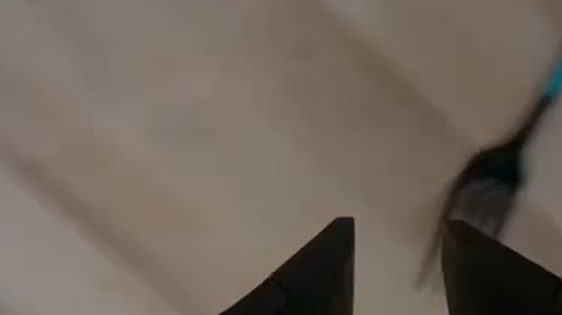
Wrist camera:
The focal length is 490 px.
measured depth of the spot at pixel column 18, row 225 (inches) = 9.1
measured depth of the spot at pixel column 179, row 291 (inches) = 8.6
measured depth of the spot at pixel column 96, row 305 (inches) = 9.2
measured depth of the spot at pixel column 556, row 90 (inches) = 5.9
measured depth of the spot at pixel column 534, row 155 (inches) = 6.3
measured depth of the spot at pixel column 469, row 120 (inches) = 6.4
